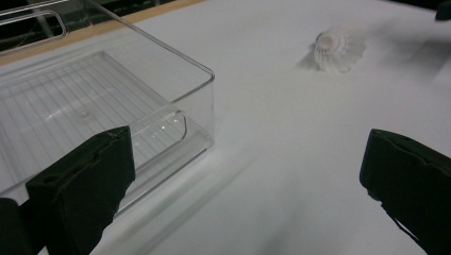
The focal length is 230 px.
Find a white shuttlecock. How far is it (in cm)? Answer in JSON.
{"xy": [340, 43], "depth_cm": 31.9}
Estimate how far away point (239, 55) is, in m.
0.342
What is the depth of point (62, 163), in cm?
6.3
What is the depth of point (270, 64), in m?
0.327
